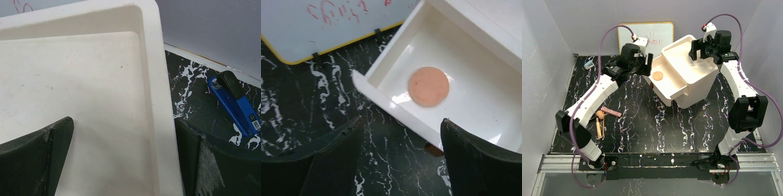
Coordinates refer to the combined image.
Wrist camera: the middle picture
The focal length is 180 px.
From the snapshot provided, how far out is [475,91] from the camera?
26.0cm

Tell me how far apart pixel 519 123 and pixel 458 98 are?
102 millimetres

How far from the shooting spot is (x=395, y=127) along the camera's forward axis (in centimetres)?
41.2

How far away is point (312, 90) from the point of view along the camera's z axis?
42.6 cm

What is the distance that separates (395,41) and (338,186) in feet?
0.541

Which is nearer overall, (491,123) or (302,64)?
(491,123)

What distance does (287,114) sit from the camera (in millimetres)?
418

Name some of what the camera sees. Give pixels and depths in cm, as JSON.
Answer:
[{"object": "puff", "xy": [428, 86], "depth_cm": 25.2}]

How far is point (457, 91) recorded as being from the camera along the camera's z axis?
0.857ft

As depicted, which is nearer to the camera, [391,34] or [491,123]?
[491,123]

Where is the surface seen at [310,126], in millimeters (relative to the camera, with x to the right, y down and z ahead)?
(-184, 65, 413)

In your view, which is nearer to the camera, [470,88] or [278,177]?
[278,177]

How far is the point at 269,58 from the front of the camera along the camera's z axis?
17.29 inches

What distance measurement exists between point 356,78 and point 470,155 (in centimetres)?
15.4

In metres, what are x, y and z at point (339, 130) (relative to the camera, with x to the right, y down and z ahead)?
(-0.032, 0.020, 0.113)

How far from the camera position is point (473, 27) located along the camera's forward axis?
0.626 ft

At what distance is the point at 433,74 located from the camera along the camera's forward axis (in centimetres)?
25.5

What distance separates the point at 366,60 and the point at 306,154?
1.249ft
